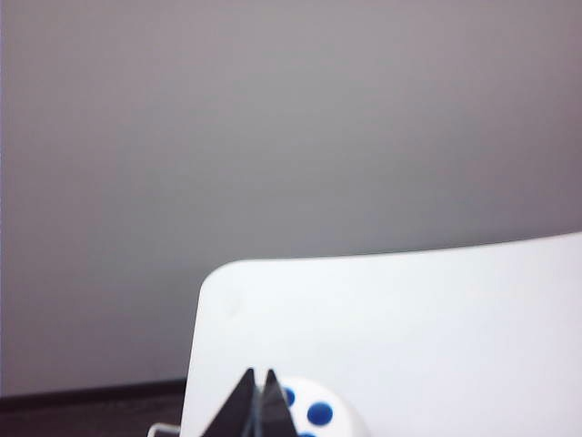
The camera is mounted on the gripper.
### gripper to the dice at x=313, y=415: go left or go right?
right

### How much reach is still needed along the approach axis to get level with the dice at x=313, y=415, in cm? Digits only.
9.0

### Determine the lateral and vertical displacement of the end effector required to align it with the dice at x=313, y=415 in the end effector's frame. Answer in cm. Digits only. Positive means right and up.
(1.7, -13.6)

